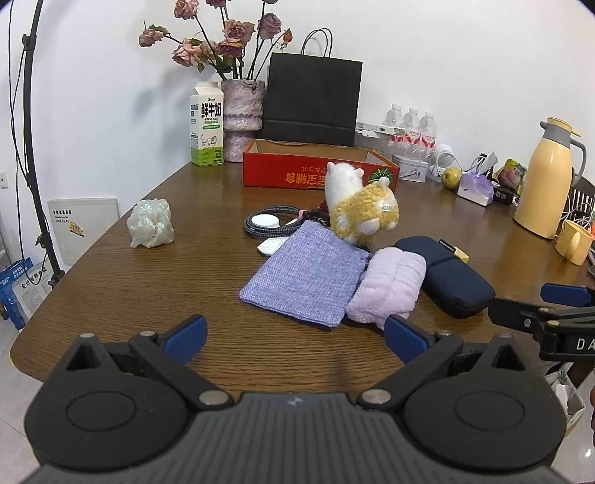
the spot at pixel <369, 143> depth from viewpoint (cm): 75.0
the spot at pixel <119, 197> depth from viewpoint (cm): 88.1
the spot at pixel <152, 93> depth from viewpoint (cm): 71.9
